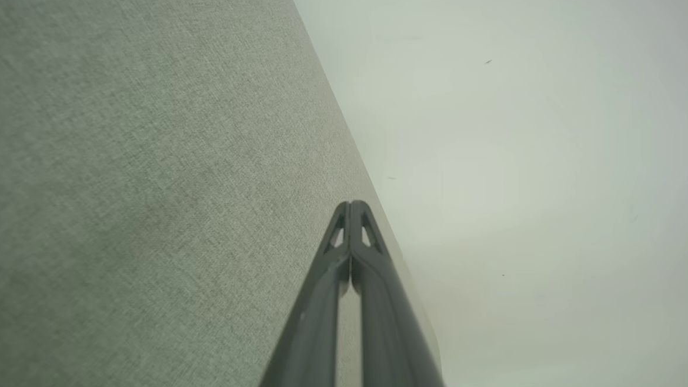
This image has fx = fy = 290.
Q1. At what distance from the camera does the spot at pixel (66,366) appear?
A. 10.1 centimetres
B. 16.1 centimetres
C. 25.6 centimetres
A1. A

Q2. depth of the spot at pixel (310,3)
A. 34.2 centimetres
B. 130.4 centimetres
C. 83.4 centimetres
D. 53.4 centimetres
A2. D

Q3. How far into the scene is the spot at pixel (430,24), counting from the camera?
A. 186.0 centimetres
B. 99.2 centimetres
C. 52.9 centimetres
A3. C

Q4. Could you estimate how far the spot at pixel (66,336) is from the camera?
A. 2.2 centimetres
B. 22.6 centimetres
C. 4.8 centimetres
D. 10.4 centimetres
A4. D

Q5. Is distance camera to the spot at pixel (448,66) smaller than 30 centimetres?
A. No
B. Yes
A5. A

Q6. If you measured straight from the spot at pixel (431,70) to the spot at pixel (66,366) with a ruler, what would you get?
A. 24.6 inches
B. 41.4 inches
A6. A

